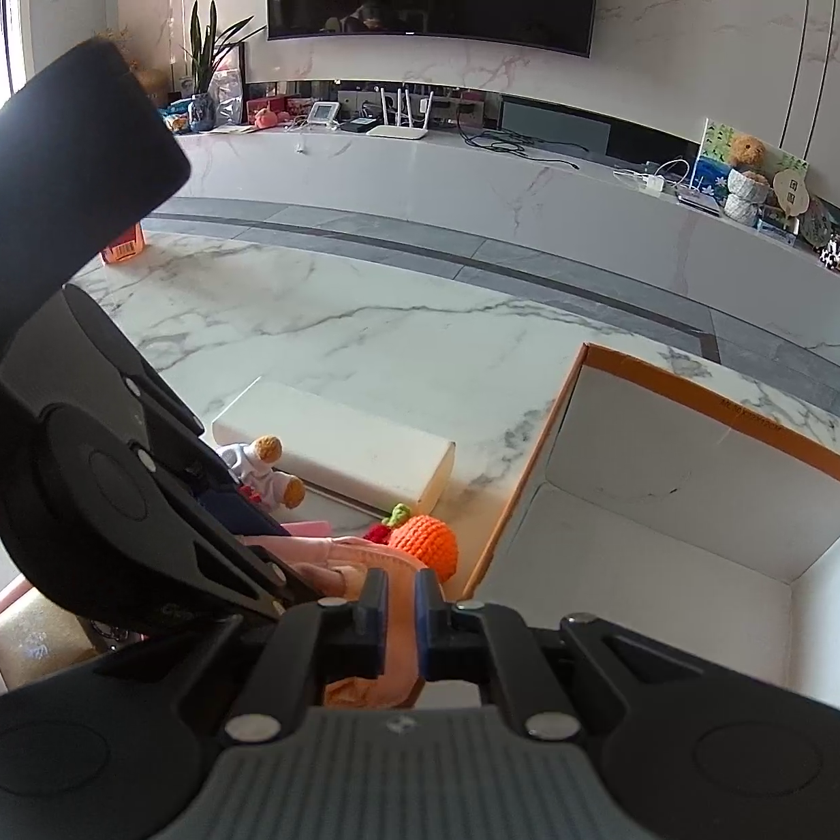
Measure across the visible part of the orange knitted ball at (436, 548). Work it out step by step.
Physical span ≈ 3.5 cm
Edge pixels: (402, 524), (457, 563)
Span in the image = sqrt((457 - 402)^2 + (563 - 524)^2) = 67 px
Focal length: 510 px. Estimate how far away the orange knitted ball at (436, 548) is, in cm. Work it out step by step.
Depth = focal length * physical span / span in the image = 510 * 3.5 / 67 = 26.6 cm
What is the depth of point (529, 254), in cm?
150.5
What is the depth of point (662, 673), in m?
0.068
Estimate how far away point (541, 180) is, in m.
1.362
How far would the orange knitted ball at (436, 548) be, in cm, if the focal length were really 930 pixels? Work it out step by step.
Depth = focal length * physical span / span in the image = 930 * 3.5 / 67 = 48.6 cm
